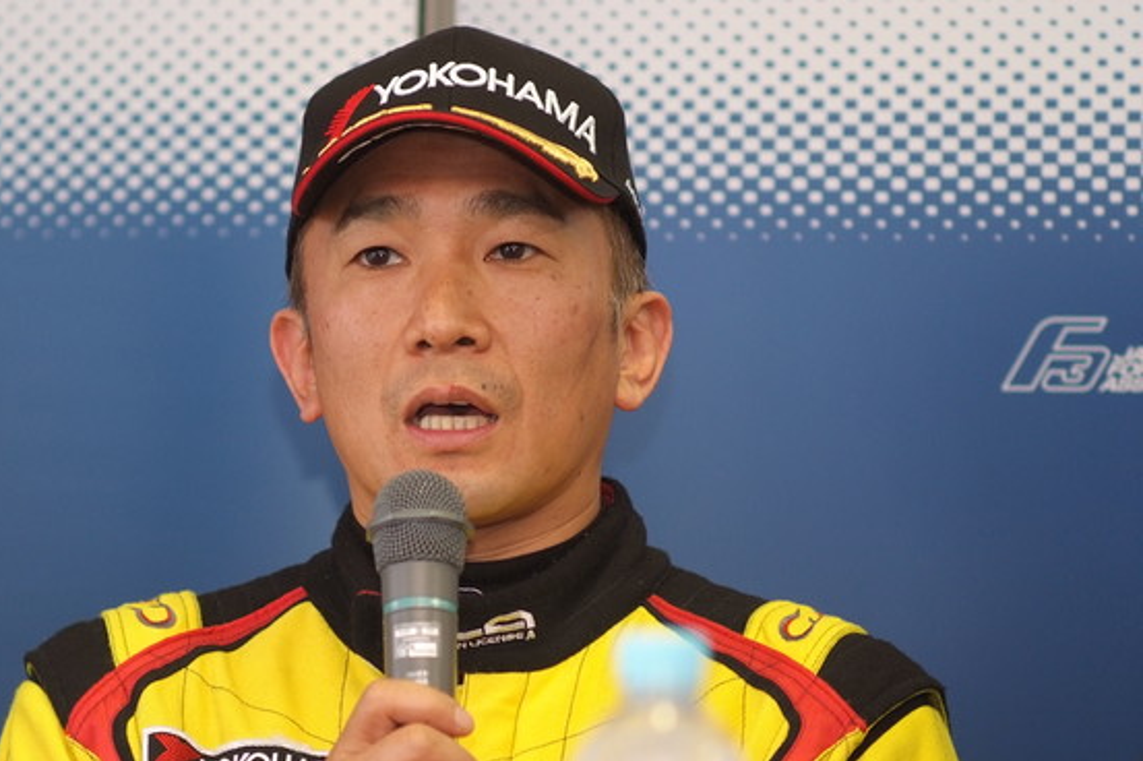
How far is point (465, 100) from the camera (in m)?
3.10
